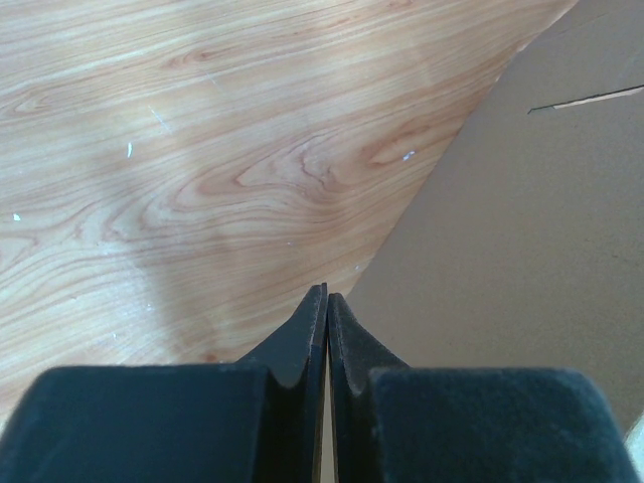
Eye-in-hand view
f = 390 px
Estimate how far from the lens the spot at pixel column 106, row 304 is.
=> It's roughly 21.7 centimetres from the lens.
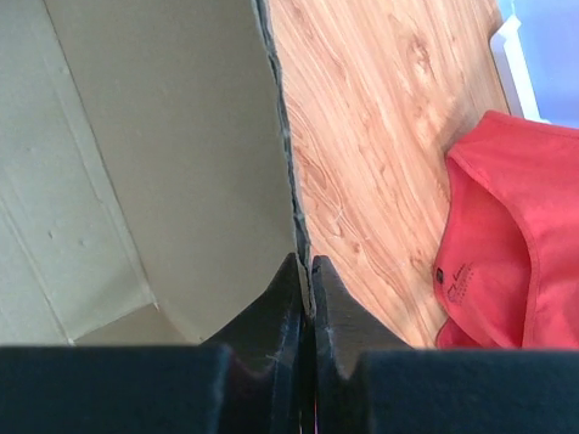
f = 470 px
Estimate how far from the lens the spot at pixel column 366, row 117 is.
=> It's roughly 44.1 centimetres from the lens.
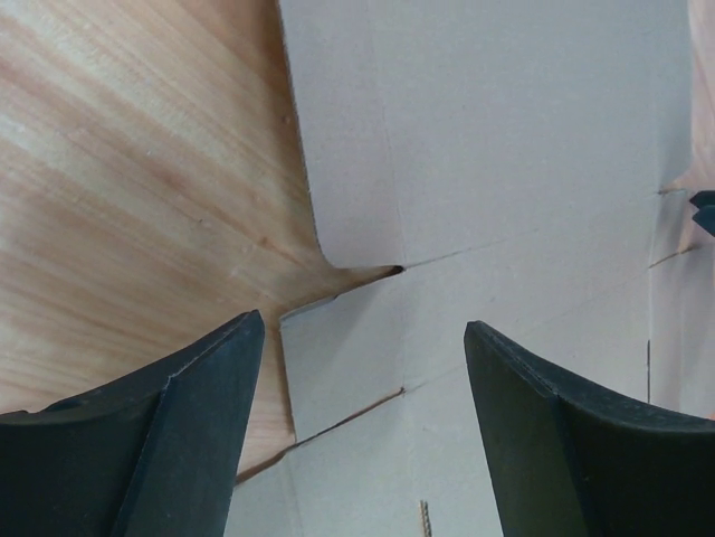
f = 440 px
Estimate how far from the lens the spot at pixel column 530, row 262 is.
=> It's roughly 25.2 centimetres from the lens.
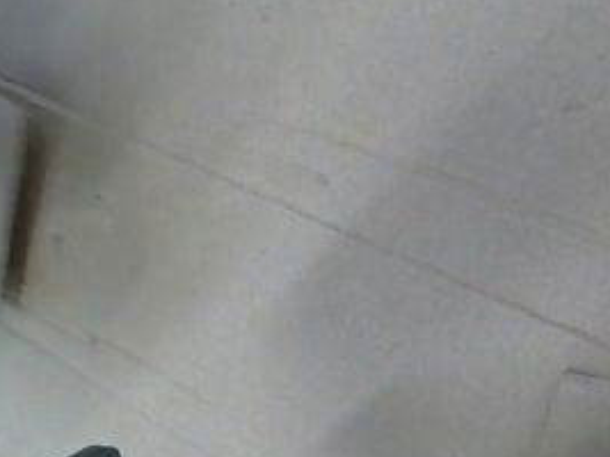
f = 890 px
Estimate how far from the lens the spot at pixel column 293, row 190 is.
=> It's roughly 19.1 centimetres from the lens.
